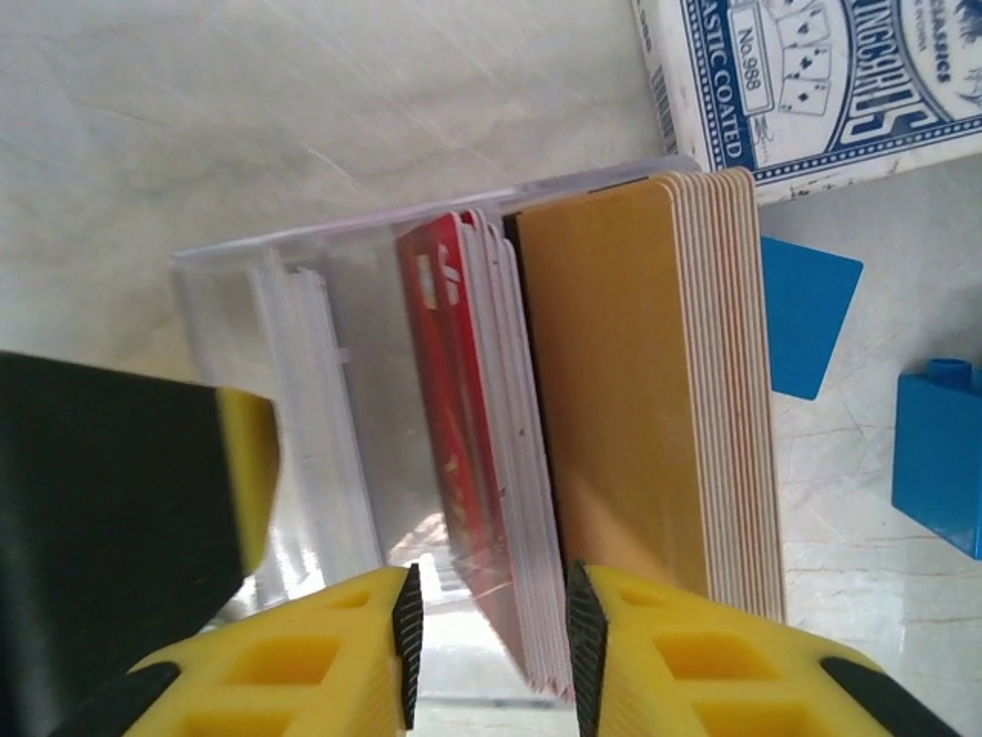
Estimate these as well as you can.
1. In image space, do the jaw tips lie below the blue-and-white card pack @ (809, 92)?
yes
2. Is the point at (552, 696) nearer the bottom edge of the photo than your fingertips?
yes
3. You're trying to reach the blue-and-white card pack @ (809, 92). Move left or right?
right
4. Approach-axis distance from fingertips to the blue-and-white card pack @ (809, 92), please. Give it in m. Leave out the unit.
0.080
